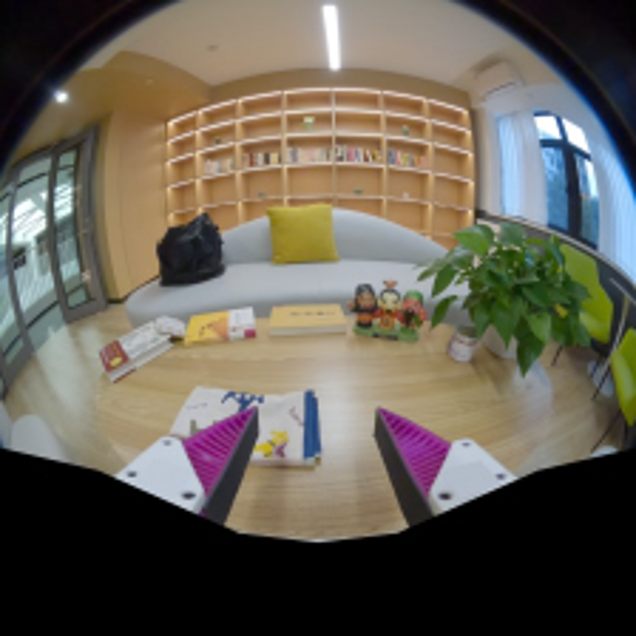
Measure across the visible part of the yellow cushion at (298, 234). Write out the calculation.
Actual size ≈ 34.4 cm
Edges: (272, 236), (329, 232)
Size in the image = √((329 - 272)² + (236 - 232)²) = 57 px
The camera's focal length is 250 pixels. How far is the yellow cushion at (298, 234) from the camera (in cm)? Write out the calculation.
Distance = focal length · actual size / size in the image = 250 · 34.4 / 57 = 150.9 cm
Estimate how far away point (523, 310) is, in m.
0.336
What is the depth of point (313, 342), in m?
0.619
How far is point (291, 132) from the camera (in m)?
2.294
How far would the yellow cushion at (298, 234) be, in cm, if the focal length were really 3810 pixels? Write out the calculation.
Distance = focal length · actual size / size in the image = 3810 · 34.4 / 57 = 2299.4 cm
